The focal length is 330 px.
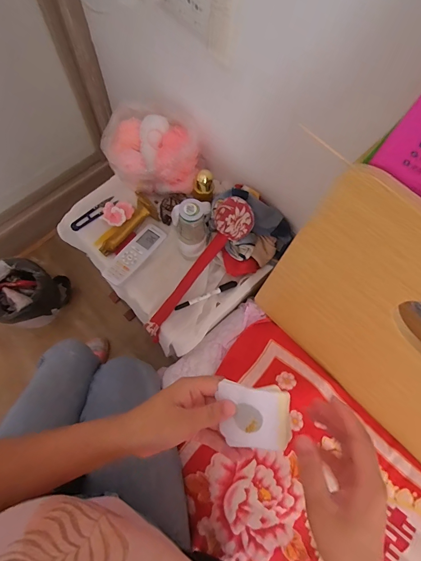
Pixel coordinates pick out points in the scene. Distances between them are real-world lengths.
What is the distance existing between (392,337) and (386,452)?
273 mm

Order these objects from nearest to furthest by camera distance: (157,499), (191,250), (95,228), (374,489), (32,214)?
1. (374,489)
2. (157,499)
3. (191,250)
4. (95,228)
5. (32,214)

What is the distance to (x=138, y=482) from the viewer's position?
52.9 centimetres

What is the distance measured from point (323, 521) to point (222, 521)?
37.7 cm

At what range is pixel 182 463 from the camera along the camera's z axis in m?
0.593

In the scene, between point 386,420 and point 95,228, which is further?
point 95,228

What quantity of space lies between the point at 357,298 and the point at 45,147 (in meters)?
1.099

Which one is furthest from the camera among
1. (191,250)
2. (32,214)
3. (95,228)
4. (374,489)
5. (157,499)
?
(32,214)

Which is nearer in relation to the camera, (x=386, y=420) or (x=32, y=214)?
(x=386, y=420)

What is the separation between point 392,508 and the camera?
1.856ft

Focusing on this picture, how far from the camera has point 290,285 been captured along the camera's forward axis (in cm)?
55.1

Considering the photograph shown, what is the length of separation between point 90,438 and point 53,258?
110.7 centimetres

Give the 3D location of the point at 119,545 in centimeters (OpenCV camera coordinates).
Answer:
(-7.4, 21.3, 26.6)

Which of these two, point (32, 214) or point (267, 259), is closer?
point (267, 259)

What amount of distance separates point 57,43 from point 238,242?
2.268 ft

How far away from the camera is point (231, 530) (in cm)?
55.1

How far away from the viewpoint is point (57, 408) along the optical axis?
57.1 centimetres

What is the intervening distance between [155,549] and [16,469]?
0.485 ft

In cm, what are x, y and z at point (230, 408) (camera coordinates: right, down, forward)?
(2.0, 12.5, 32.2)

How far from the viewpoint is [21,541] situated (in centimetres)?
23.9

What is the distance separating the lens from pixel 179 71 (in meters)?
0.612

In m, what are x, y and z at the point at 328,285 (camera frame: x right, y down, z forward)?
(0.172, 0.007, 0.480)

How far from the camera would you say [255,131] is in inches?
24.98
